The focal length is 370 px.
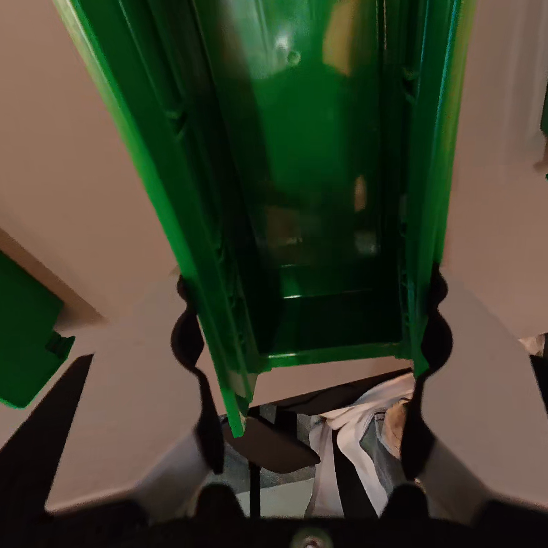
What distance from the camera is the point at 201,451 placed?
0.070 metres

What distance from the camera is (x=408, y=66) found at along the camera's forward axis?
12.5 centimetres

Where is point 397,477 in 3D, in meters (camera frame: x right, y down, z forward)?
(0.165, 0.269, 0.446)

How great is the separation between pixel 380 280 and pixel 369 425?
43.2cm

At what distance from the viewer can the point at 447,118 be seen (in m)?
0.100

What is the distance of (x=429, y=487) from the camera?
0.066 m

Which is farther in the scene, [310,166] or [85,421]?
[310,166]

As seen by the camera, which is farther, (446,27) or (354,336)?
(354,336)

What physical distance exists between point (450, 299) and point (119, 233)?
0.251 meters

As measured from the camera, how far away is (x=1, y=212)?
28.1 cm

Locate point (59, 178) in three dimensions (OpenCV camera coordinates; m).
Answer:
(-0.137, -0.060, 0.263)

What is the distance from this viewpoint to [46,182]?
0.868 feet

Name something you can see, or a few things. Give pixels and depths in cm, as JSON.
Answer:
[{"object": "long green bin", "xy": [303, 128], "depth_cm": 17.1}]

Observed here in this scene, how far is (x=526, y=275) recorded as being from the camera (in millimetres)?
309

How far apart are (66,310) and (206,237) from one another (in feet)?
0.857

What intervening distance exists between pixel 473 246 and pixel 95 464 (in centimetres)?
30.6

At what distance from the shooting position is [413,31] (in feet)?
0.378
